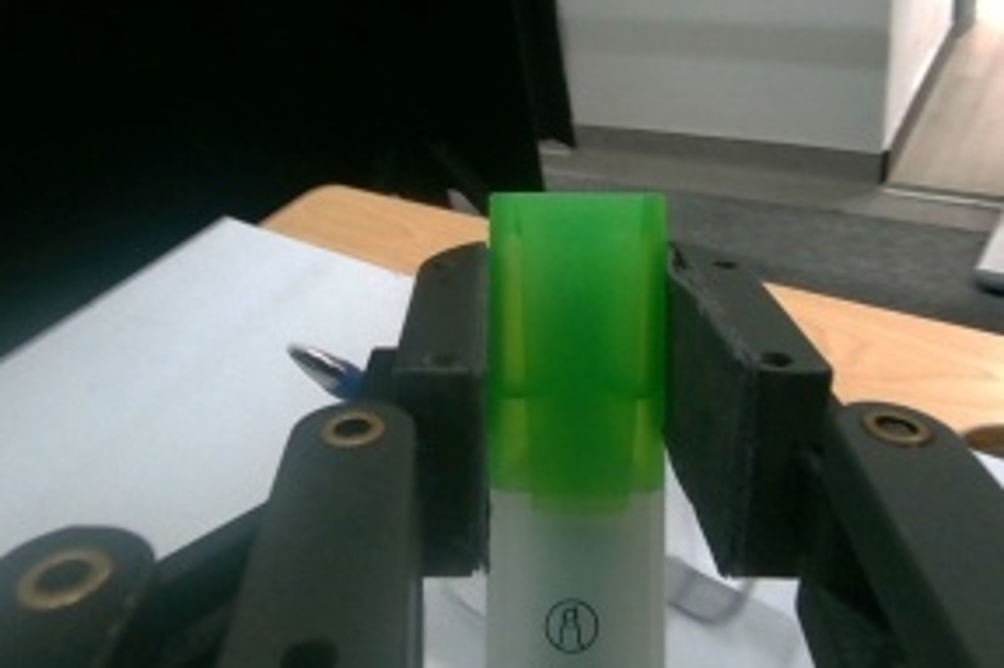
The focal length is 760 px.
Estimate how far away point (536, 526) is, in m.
0.094
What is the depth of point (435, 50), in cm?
144.2
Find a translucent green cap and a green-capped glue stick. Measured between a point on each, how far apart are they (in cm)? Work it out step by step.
Translucent green cap: at (575, 239), depth ≈ 9.4 cm
Green-capped glue stick: at (575, 624), depth ≈ 9.3 cm
Offset across the image ≈ 4.7 cm
Depth offset = 9.4 − 9.3 = 0.1 cm
Total distance = √(offset across the image² + depth offset²) = √(4.7² + 0.1²) = 4.7 cm
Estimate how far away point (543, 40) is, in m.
1.906
